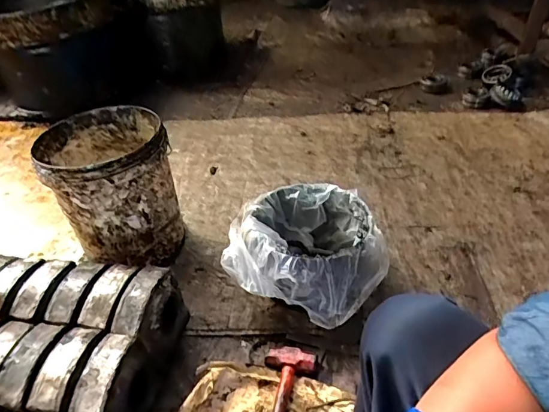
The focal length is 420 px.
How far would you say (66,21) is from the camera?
1527 mm

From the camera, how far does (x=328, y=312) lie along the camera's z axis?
2.761ft

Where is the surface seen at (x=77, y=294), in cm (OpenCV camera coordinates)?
(-38.1, 17.2, 80.4)

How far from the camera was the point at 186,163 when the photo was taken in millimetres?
1341

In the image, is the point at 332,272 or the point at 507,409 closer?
the point at 507,409

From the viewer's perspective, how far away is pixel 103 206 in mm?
897

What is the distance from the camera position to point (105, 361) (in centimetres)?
69.5

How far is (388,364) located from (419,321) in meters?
0.05

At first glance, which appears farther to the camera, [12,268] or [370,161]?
[370,161]

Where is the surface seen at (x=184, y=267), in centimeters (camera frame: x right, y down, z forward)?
(-22.6, 15.4, 104.3)

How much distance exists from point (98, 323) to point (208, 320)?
0.796ft

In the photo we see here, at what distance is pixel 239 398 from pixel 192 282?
30.7 cm

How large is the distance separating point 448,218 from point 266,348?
55.0 cm

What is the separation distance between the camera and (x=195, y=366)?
2.826 ft

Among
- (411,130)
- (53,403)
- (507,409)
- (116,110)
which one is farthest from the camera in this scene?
(411,130)

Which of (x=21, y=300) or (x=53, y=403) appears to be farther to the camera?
(x=21, y=300)

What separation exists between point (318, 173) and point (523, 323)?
35.31 inches

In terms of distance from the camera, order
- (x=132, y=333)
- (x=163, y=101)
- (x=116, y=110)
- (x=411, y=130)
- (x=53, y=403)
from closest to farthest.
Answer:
(x=53, y=403)
(x=132, y=333)
(x=116, y=110)
(x=411, y=130)
(x=163, y=101)

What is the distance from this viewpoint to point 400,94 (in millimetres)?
1193

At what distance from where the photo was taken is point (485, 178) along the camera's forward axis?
1020 mm

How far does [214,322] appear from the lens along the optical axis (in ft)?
3.04

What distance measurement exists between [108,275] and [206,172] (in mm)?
532

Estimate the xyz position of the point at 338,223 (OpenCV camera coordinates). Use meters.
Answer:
(0.152, 0.040, 0.982)
